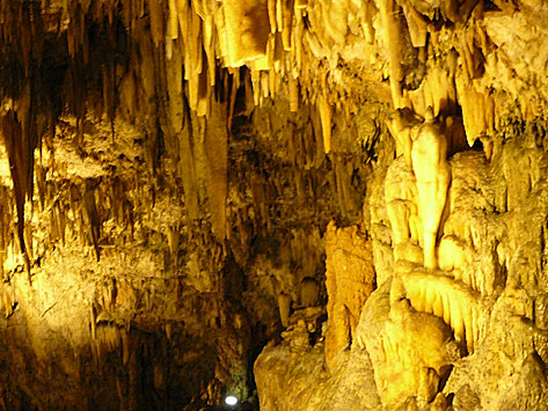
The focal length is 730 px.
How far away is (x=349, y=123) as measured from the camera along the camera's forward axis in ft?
27.7

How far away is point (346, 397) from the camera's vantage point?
7.09 metres

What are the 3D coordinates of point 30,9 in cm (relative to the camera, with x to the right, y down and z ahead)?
(-259, -208, 781)

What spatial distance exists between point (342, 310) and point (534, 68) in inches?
155

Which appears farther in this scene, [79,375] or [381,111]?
[79,375]

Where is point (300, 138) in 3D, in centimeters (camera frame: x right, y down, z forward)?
(34, -87, 953)

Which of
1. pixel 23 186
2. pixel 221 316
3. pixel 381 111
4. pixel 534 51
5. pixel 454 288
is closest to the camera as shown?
pixel 534 51

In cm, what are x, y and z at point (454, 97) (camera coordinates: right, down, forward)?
(157, -94, 642)

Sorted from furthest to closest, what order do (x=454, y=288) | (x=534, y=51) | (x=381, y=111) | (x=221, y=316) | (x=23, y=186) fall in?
(x=221, y=316) > (x=23, y=186) > (x=381, y=111) > (x=454, y=288) > (x=534, y=51)

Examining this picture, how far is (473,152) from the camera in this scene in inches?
247

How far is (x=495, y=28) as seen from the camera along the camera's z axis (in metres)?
4.80

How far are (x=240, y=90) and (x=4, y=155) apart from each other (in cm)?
326

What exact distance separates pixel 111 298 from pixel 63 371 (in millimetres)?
1763

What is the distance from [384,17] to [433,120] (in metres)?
2.38

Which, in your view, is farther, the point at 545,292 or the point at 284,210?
the point at 284,210

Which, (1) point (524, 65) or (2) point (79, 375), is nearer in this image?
(1) point (524, 65)

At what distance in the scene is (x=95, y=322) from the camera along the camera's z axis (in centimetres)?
1200

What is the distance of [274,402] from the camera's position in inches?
360

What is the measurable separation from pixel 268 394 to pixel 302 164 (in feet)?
9.93

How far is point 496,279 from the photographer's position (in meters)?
5.69

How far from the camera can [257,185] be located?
414 inches

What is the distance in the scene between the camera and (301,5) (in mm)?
4044

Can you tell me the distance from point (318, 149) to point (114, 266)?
3.98 m
